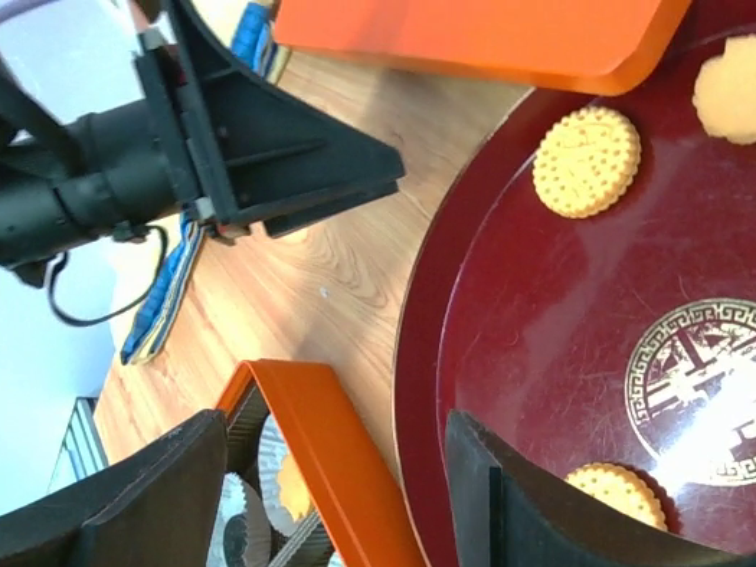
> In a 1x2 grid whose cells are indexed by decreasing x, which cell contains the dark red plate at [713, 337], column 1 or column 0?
Column 0.
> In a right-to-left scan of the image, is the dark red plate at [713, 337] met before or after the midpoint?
Before.
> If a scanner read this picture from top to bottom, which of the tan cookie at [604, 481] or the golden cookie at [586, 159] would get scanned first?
The golden cookie.
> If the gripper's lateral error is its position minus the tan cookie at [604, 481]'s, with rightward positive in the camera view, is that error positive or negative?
Negative.
